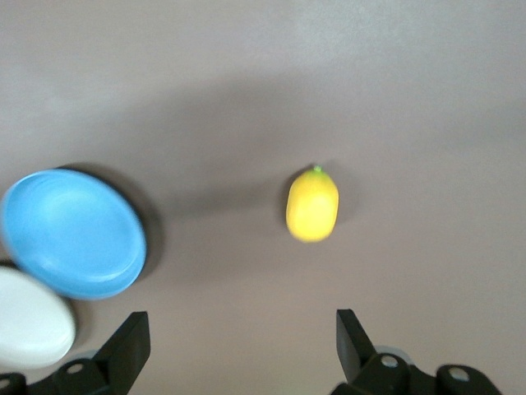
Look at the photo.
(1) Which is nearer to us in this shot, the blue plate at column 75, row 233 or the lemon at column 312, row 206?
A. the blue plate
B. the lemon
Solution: B
